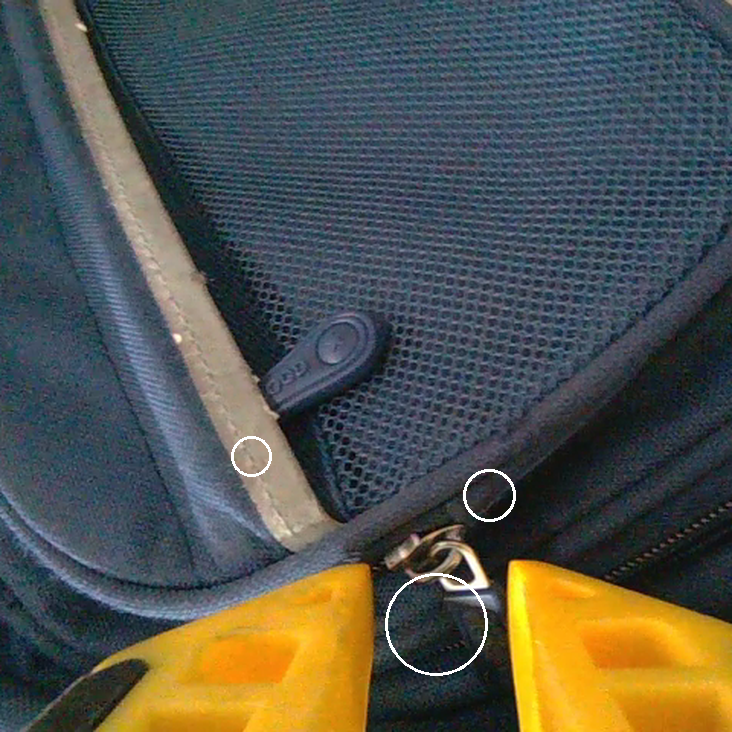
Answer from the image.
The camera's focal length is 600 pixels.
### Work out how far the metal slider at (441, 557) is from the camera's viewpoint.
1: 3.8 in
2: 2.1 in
1

